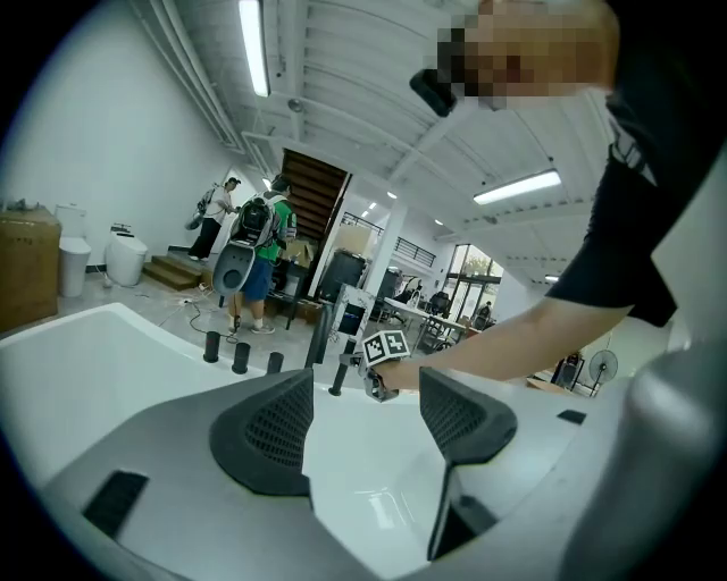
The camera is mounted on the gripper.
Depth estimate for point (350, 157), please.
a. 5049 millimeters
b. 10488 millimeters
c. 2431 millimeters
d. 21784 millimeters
c
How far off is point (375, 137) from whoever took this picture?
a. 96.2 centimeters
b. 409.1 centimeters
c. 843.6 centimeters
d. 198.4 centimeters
d
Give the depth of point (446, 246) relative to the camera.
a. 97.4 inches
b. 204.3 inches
b
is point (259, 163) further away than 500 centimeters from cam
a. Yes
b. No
b
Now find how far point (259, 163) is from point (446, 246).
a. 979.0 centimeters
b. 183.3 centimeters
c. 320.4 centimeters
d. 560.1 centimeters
d
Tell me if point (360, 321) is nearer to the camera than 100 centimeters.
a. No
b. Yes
a
